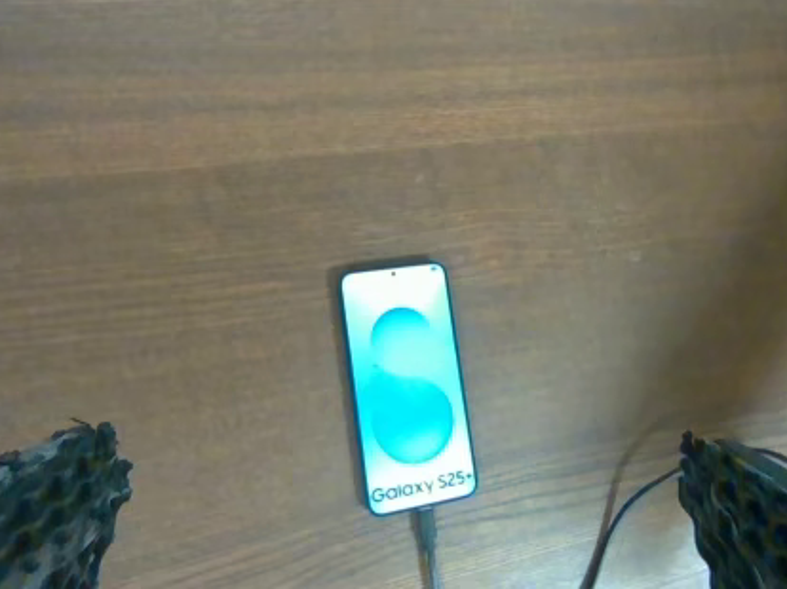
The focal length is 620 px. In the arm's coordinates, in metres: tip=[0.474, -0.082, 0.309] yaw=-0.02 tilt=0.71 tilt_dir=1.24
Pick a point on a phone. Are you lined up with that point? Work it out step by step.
Phone: pixel (403, 360)
Where the gripper would land, going straight down: (283, 402)
Offset right in the picture: about 0.077 m
Offset up in the picture: about 0.029 m
Picture right, in the arm's axes = (cos(yaw), sin(yaw)) = (cos(-0.02), sin(-0.02)) = (1.000, -0.020)
Picture up, in the arm's axes = (-sin(yaw), cos(yaw)) = (0.020, 1.000)
Move = offset right * picture right + offset up * picture up = 0.077 * (1.000, -0.020) + 0.029 * (0.020, 1.000) = (0.078, 0.027) m
New position = tip + move = (0.474, -0.082) + (0.078, 0.027) = (0.552, -0.055) m
Distance to move = sqrt(0.078^2 + 0.027^2) = 0.083 m
Lined up (within 0.02 m)? 0.083 >= 0.02, so no
